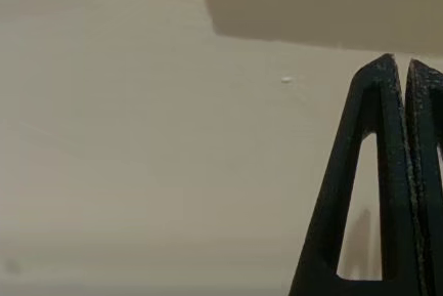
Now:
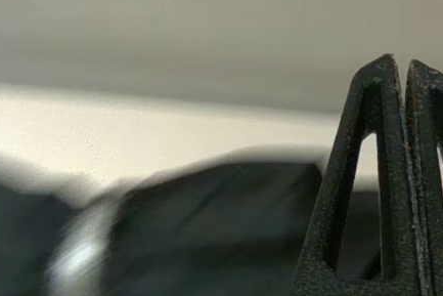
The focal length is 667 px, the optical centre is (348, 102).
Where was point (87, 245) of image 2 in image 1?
out of view
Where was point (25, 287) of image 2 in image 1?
out of view
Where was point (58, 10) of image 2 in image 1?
out of view
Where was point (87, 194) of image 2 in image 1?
out of view
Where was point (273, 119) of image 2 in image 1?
out of view
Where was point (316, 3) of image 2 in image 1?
out of view
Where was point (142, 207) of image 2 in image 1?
out of view
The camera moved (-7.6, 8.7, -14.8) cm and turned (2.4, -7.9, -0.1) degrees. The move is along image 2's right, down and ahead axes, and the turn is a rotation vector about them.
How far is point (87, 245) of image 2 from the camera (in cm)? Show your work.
In image 1: out of view, so can't triangulate
Estimated depth ≈ 27.1 cm
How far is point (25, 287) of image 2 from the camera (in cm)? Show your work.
In image 1: out of view, so can't triangulate
Estimated depth ≈ 26.6 cm
